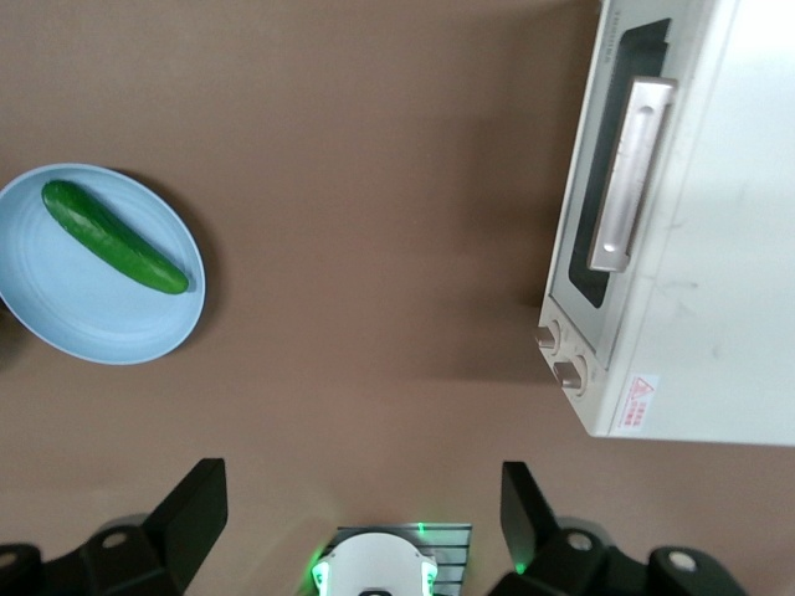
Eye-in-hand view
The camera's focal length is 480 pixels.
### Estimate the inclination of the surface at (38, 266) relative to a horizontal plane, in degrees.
10

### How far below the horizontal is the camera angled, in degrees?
67

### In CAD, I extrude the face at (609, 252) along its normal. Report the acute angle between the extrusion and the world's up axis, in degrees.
10

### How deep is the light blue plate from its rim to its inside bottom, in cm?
2.0

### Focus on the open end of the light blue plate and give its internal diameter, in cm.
21.5

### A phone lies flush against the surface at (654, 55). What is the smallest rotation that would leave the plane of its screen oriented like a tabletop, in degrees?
85

